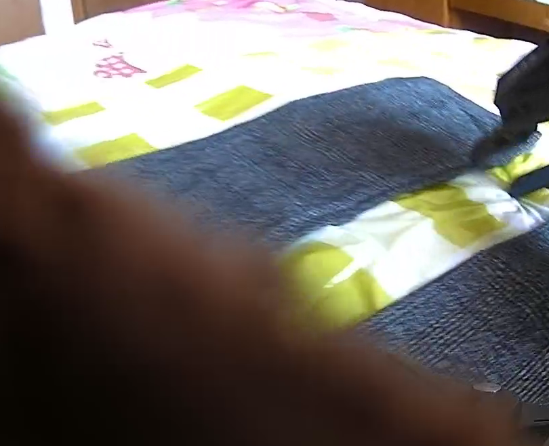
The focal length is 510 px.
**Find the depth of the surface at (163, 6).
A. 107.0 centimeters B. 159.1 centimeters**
A

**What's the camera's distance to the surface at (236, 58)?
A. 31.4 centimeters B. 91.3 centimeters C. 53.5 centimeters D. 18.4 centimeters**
C

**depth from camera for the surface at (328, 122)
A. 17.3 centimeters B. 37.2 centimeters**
B

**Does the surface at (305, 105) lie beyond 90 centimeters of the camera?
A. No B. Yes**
A

